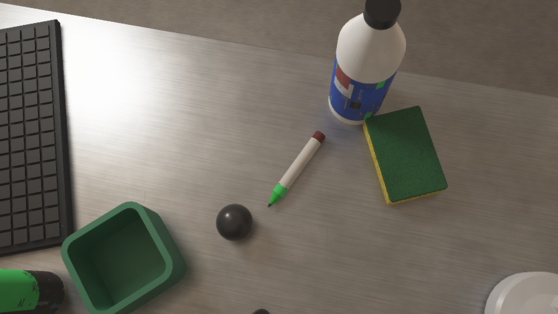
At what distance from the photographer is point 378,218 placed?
549 millimetres

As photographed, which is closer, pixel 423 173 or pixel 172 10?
pixel 423 173

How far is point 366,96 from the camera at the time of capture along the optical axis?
1.620 feet

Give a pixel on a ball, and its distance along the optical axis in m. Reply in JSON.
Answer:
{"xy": [234, 222], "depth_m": 0.512}

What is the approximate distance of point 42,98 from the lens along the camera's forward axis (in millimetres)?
589

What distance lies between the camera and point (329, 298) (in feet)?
1.730

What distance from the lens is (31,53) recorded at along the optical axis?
60.6 cm

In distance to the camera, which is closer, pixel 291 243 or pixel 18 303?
pixel 18 303

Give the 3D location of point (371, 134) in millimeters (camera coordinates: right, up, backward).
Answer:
(109, 27, -549)

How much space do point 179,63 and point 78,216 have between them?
230 millimetres

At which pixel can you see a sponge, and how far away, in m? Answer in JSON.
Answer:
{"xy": [404, 155], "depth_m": 0.540}

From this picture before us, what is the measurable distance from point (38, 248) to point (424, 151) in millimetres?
464

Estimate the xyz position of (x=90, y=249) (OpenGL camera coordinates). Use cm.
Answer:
(-22.0, -10.8, -54.5)

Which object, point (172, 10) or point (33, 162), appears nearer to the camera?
point (33, 162)

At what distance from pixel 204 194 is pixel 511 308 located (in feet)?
1.180

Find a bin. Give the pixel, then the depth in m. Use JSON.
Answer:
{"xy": [122, 260], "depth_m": 0.545}

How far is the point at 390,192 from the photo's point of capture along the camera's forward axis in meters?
0.530

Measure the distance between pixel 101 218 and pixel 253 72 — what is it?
0.258 metres

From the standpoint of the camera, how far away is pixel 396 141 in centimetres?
54.5

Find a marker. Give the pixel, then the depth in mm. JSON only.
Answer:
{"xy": [296, 167], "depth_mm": 555}

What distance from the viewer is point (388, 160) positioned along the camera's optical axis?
54.0 centimetres
